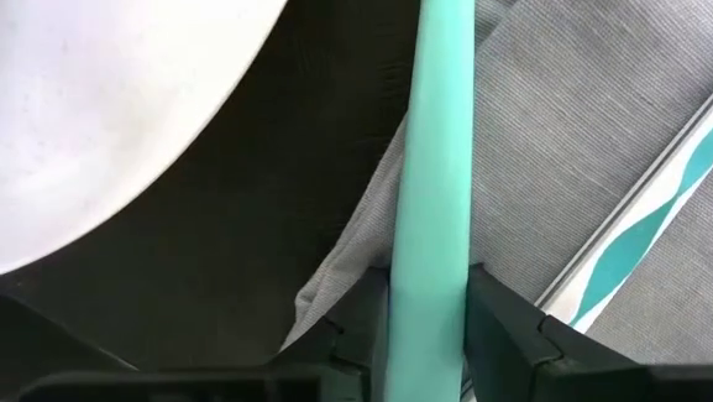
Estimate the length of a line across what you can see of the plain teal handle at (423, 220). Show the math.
Actual size ≈ 1.7 cm
Opposite edges: (395, 219), (469, 223)
Size in pixels = √((469 − 395)² + (223 − 219)²) = 74 px
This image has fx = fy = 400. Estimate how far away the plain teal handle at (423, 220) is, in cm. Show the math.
Distance from the camera = focal length × actual size / size in pixels = 400 × 1.7 / 74 = 9.2 cm
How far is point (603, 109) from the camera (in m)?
0.093
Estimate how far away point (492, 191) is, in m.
0.099
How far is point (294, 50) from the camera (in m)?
0.093
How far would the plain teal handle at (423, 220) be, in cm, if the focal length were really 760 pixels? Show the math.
Distance from the camera = focal length × actual size / size in pixels = 760 × 1.7 / 74 = 17.5 cm
